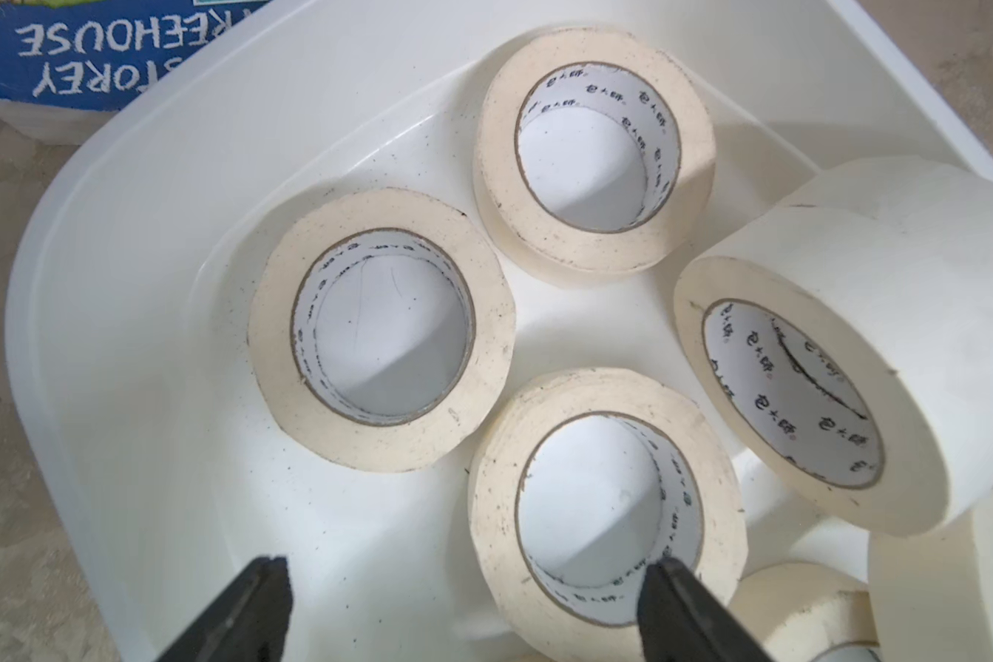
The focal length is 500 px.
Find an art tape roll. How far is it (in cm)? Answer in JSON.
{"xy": [382, 327], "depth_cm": 24.6}
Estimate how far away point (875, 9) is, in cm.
29.5
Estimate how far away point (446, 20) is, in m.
0.213
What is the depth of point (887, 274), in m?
0.156
